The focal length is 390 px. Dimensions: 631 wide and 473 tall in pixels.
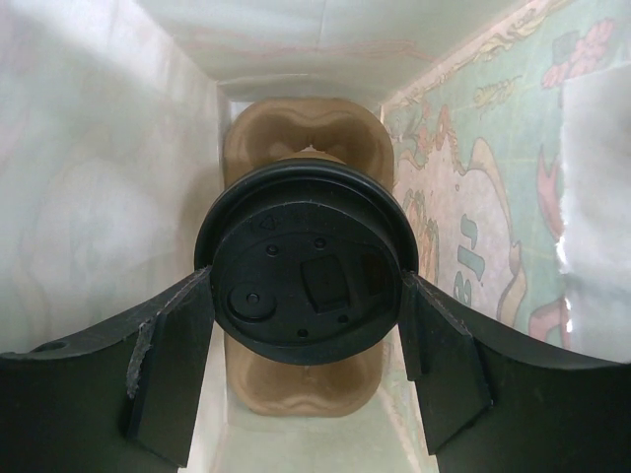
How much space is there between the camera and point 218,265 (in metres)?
0.137

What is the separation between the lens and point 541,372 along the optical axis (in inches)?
2.29

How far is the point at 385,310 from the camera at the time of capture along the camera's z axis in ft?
0.464

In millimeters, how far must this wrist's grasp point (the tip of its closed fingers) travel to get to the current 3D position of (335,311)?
15

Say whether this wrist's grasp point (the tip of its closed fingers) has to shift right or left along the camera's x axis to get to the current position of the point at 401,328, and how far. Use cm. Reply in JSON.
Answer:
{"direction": "right", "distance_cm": 3.6}

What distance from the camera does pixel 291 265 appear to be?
13.8 centimetres

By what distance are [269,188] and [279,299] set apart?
0.041 metres

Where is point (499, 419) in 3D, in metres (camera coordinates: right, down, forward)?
(0.034, 0.034, 0.072)

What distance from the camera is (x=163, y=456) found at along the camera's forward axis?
0.316ft

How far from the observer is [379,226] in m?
0.136

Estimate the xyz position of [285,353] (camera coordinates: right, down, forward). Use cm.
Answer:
(-1.2, 4.6, 15.1)

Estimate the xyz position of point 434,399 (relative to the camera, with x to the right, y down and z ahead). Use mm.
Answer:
(34, 47, 111)

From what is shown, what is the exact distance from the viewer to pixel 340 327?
0.146 meters

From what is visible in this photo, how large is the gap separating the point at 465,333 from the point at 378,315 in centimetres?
5.6

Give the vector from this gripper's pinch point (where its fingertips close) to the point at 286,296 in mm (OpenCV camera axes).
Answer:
(-8, 4, -7)

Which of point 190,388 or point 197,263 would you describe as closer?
point 190,388

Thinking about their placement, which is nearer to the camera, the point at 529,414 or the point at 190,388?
the point at 529,414

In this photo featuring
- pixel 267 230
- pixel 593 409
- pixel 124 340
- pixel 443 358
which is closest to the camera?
pixel 593 409

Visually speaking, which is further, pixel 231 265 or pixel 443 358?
pixel 231 265

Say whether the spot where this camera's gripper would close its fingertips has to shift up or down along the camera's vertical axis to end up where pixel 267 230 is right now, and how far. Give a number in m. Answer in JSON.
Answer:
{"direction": "up", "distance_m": 0.020}

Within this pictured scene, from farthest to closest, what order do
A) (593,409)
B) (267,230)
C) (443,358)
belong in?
(267,230) → (443,358) → (593,409)

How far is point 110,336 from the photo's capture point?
8.3 centimetres

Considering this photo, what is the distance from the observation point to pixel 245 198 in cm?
13.9

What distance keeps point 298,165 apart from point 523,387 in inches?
3.84

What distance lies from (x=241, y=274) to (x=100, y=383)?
0.073 metres

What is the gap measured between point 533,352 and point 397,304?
0.223 ft

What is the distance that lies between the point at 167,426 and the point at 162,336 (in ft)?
0.081
